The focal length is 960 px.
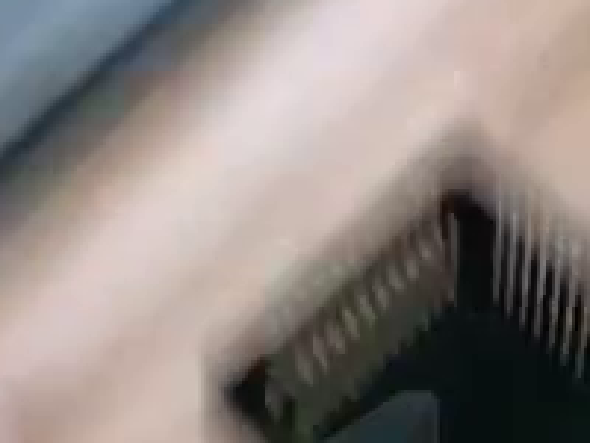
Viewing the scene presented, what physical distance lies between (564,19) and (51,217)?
0.223 meters

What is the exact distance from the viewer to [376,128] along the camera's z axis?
1.297 feet

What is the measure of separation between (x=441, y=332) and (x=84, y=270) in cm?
14.5

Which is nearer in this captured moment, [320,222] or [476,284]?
[476,284]

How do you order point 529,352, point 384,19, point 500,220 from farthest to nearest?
point 384,19, point 529,352, point 500,220

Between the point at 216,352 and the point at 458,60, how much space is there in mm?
152

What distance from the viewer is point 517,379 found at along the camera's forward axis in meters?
0.330

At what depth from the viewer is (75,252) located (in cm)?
41.1

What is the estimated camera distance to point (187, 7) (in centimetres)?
43.6

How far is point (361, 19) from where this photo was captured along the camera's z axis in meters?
0.421

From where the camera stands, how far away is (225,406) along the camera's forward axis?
0.998ft

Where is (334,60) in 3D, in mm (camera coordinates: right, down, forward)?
(18, -67, 416)

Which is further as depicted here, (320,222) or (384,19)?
(384,19)

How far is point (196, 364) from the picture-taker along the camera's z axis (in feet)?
1.224

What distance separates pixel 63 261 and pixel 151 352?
5.7 centimetres

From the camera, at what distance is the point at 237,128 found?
414mm

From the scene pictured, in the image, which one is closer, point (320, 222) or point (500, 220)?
point (500, 220)

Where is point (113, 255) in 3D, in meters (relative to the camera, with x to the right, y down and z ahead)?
(-0.067, 0.014, 0.405)

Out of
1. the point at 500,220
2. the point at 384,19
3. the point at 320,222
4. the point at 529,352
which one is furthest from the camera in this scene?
the point at 384,19

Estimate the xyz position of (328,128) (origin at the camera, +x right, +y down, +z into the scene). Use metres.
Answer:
(0.015, -0.038, 0.402)

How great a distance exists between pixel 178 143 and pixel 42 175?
0.056 meters

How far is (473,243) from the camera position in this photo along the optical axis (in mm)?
327

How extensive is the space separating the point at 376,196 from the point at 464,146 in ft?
0.132
